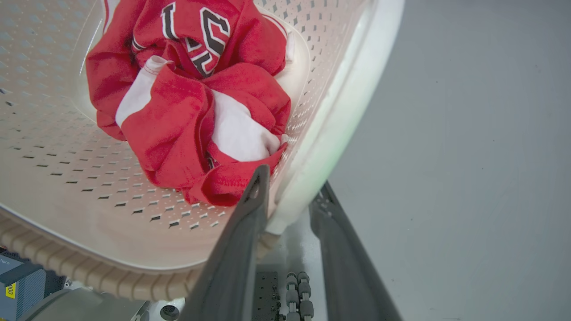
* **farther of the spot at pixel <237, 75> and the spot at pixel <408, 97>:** spot at pixel <408, 97>
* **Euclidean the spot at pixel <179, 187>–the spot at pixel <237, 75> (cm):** 10.7
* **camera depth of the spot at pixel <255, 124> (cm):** 17.6
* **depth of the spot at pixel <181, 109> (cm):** 16.9
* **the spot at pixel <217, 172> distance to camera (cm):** 16.7
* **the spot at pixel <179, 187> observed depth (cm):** 18.1
